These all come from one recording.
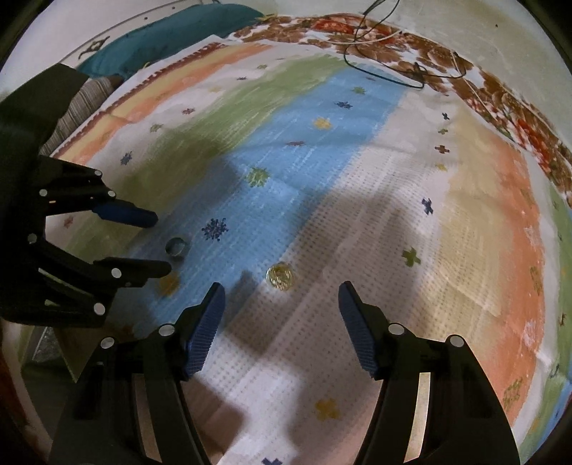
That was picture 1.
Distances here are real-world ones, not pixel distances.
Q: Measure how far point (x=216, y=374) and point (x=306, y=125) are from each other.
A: about 0.249 m
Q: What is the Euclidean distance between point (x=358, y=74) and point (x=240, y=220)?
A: about 0.353 m
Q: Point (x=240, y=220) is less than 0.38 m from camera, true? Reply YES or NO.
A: YES
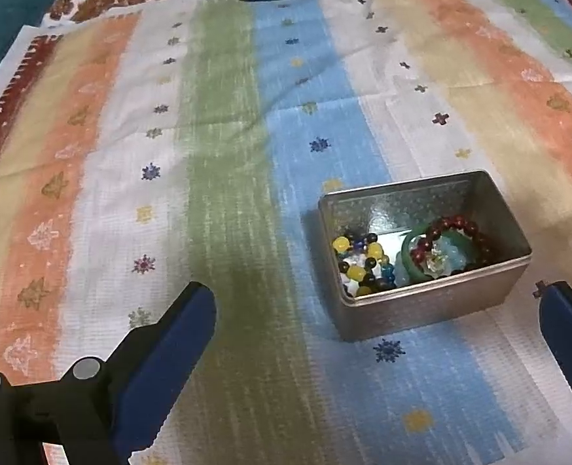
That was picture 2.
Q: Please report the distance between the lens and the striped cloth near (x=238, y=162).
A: about 0.413 m
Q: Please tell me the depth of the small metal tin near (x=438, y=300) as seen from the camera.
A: about 0.260 m
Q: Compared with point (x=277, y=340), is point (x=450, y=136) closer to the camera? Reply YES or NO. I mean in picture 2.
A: NO
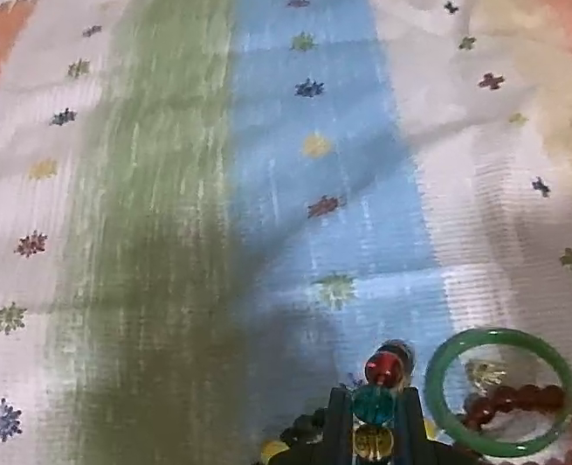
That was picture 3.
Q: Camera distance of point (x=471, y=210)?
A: about 0.308 m
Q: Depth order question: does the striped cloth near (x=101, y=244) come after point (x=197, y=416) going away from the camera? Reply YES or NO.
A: YES
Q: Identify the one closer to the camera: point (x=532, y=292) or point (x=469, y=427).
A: point (x=469, y=427)
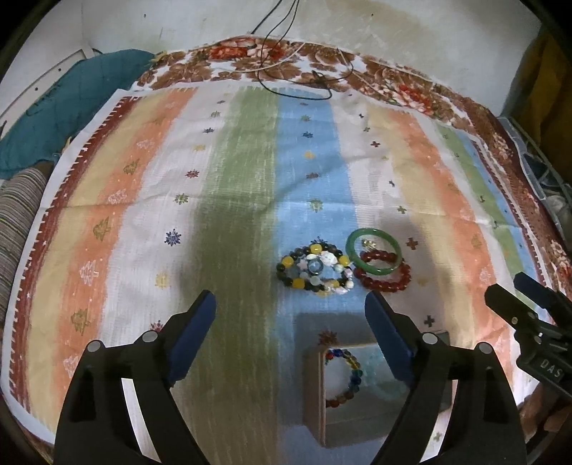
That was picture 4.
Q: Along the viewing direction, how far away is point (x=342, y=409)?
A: about 0.174 m
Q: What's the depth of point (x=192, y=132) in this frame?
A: about 0.355 m
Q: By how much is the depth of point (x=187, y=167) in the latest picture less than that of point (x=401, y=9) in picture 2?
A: 0.278 m
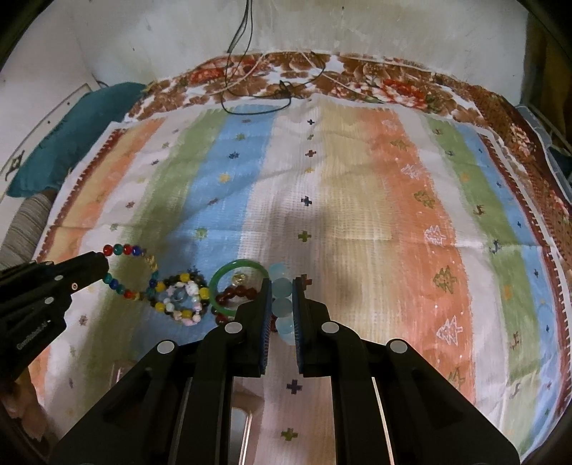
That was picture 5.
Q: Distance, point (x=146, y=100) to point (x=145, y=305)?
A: about 0.777 m
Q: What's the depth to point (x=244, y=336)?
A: about 0.074 m
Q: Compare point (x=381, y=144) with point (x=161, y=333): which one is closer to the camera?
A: point (x=161, y=333)
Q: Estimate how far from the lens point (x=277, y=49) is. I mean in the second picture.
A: about 0.538 m
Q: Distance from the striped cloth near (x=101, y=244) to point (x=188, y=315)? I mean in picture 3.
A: about 0.076 m
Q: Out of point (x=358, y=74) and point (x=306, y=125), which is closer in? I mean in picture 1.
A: point (x=306, y=125)
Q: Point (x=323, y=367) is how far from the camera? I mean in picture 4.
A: about 0.144 m
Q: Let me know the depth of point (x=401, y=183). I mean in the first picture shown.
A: about 0.173 m
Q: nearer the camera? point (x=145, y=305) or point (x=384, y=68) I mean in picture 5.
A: point (x=145, y=305)
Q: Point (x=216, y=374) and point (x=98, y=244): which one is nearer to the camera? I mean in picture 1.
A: point (x=216, y=374)
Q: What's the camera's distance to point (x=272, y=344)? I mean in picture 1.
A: about 0.124 m
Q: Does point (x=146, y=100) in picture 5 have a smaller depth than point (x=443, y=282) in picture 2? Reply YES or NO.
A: NO
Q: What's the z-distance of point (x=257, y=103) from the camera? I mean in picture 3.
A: about 0.379 m
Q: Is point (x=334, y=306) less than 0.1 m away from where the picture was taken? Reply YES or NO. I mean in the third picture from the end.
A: NO
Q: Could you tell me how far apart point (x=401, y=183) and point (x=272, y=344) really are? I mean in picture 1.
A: about 0.166 m
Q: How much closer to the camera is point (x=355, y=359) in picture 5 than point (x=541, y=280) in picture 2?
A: 0.229 m
